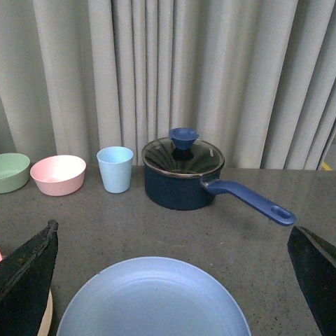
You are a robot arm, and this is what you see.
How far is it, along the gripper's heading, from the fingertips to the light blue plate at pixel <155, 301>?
~16.4 cm
